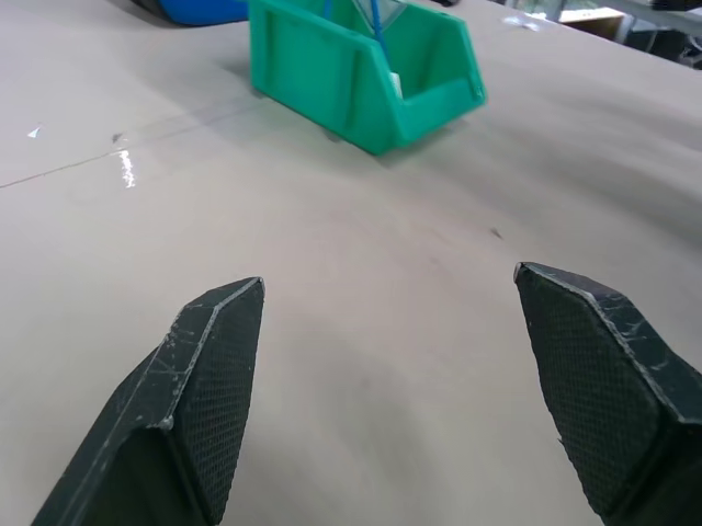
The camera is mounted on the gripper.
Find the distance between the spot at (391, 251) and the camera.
237 mm
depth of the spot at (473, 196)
286 mm
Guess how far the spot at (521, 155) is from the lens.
339 mm
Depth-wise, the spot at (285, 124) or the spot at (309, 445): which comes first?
the spot at (309, 445)
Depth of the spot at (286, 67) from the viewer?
316 mm
